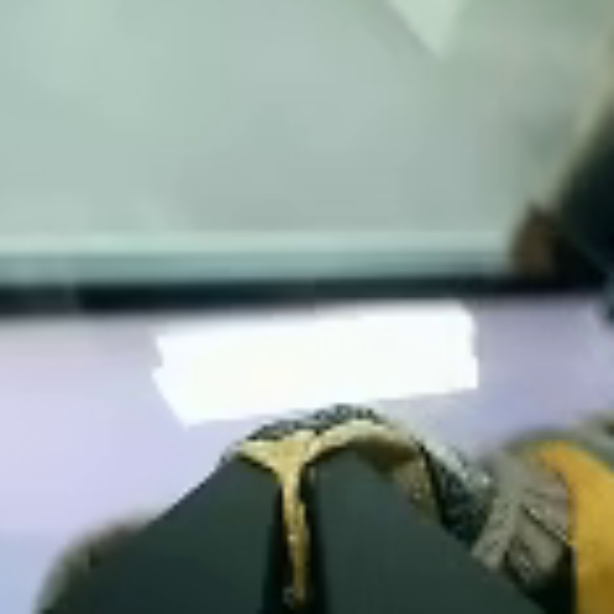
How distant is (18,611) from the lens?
0.84 m

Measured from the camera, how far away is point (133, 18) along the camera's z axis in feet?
4.66

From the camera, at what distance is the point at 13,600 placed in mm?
845

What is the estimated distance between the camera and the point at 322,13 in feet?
4.96

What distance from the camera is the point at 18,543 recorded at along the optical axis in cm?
88.4
